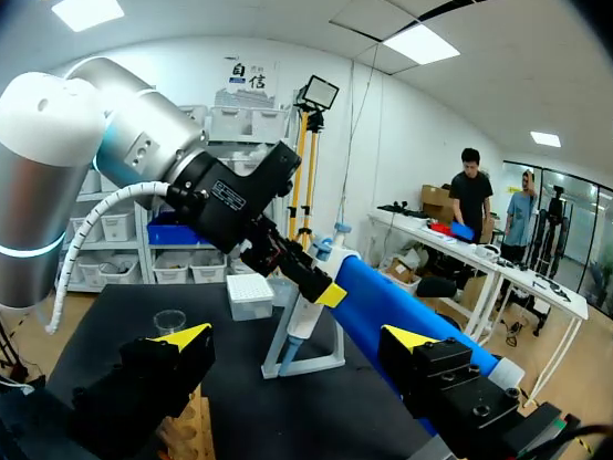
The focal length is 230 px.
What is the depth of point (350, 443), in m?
0.250
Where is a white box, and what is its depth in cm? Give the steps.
Pixel: (250, 292)
Opposite edges: (229, 298), (273, 294)
Size in the image = sqrt((273 - 229)^2 + (298 - 294)^2) = 44 px
Physical size ≈ 10.7 cm
Depth = focal length * physical size / size in the image = 230 * 10.7 / 44 = 55.9 cm
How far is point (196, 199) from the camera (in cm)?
17.2
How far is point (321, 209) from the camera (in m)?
2.545
